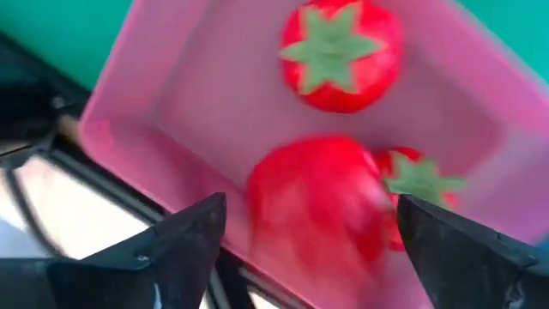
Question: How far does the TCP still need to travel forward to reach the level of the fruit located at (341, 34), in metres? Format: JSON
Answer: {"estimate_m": 0.065}

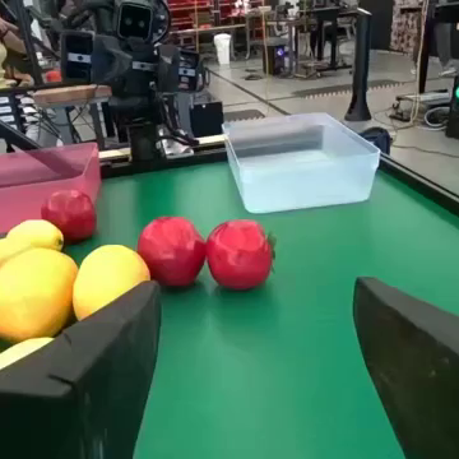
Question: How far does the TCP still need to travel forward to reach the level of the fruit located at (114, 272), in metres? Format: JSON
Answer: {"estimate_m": 0.223}

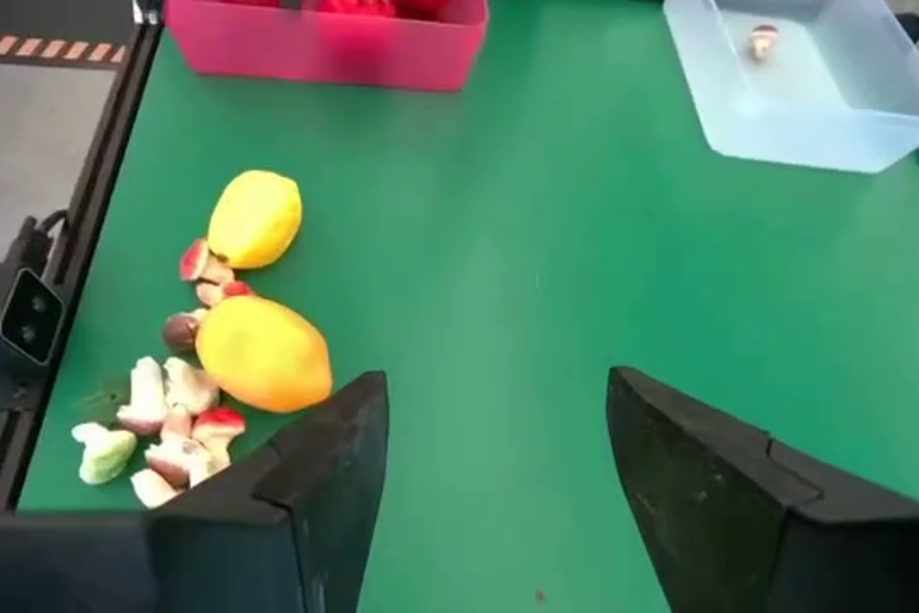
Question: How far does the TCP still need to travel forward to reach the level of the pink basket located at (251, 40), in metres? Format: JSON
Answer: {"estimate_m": 0.389}

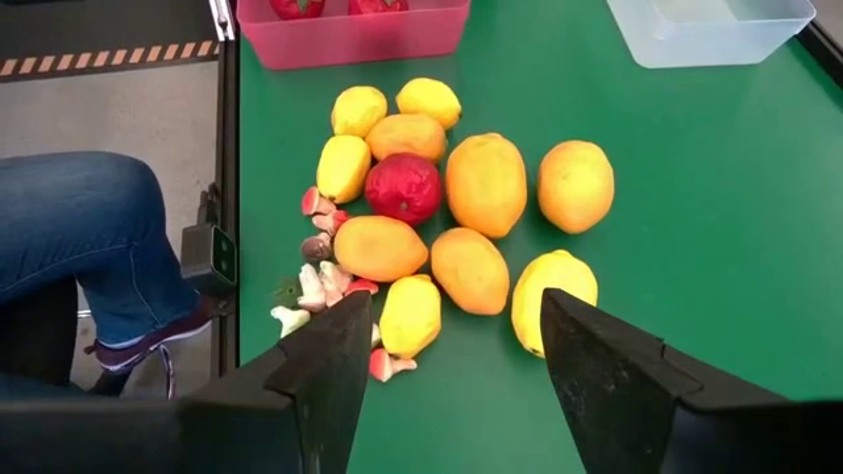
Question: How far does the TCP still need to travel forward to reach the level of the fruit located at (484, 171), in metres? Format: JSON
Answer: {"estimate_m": 0.280}

